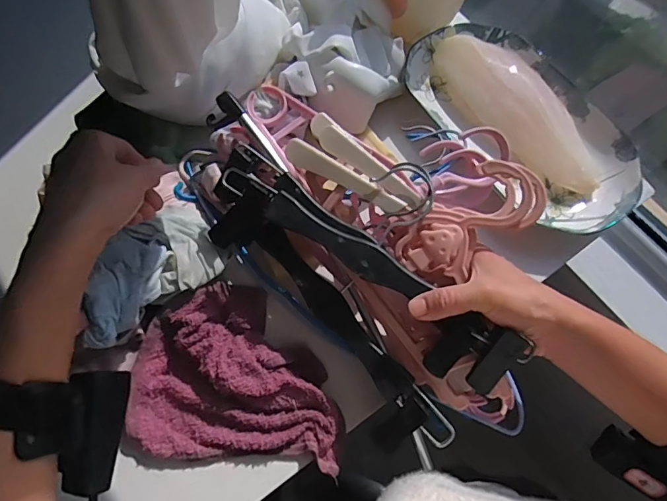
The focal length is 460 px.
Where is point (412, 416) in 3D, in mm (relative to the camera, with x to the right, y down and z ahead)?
(62, 131, 364)

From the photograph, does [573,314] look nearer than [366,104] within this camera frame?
Yes

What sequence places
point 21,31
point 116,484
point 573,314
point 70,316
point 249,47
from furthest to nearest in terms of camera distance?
point 21,31 > point 249,47 > point 116,484 > point 573,314 > point 70,316

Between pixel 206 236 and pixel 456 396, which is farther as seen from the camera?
pixel 206 236

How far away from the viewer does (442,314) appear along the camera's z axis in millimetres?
346

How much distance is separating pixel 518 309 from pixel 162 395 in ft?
1.006

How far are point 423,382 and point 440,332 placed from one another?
1.80 inches

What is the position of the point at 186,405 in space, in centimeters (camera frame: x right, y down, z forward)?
(-12.8, 13.4, 40.1)

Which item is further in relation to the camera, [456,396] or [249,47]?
[249,47]

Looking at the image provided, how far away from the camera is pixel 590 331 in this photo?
32.4 centimetres

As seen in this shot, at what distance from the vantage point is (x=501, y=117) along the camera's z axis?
514 millimetres

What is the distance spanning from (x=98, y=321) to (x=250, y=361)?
5.11 inches

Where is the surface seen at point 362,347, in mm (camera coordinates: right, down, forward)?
(24, 81, 385)

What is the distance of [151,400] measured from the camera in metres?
0.403

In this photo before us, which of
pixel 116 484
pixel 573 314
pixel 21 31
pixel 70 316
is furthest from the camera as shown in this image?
pixel 21 31

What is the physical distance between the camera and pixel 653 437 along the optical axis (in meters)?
0.328

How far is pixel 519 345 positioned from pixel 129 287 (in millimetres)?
321

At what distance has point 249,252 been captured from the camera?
1.473ft

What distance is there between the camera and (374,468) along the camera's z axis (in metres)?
0.610

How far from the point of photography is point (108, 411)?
285 mm

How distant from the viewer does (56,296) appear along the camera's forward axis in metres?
0.261

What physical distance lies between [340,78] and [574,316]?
30.1cm

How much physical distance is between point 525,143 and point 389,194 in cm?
21.5
